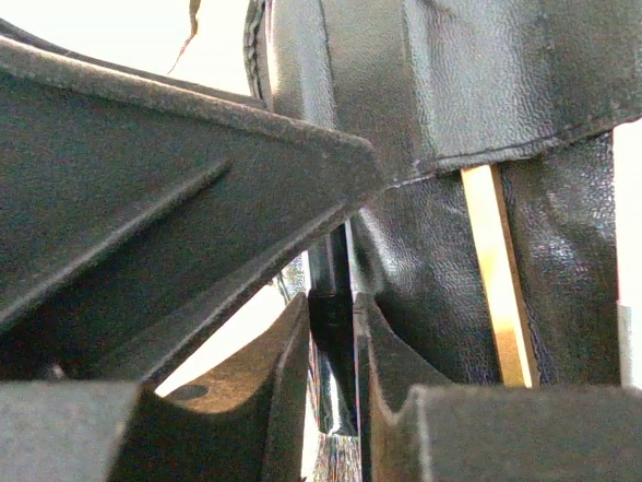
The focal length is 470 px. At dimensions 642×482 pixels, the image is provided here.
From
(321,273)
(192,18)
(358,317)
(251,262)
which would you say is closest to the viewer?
(251,262)

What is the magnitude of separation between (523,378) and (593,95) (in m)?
0.057

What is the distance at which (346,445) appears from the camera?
0.155m

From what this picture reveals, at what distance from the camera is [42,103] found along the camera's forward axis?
74mm

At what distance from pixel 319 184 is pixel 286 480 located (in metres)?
0.059

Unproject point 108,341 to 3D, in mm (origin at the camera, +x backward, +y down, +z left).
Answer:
(-87, 18, 38)

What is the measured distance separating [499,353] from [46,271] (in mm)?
88

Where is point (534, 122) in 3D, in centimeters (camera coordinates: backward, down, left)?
(-8.7, -2.2, -4.1)

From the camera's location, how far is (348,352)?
0.138m

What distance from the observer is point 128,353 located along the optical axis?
0.284ft

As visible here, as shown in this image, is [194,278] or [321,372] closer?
[194,278]

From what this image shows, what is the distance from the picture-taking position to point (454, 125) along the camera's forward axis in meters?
0.102

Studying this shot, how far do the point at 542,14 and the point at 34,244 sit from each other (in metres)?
0.096

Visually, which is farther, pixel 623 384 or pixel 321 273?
pixel 321 273

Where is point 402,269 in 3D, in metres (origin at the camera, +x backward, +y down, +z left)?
(-0.124, 0.008, -0.022)

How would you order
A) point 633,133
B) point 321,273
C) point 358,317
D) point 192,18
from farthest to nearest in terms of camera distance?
1. point 192,18
2. point 321,273
3. point 358,317
4. point 633,133

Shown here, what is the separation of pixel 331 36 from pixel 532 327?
0.321 ft

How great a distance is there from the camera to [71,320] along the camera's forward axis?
0.082 metres

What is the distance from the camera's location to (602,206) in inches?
3.14

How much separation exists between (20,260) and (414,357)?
0.070 m

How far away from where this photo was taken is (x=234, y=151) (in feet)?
0.290

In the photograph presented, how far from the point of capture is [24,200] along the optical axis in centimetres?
7.5

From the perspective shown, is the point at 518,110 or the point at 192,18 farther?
the point at 192,18
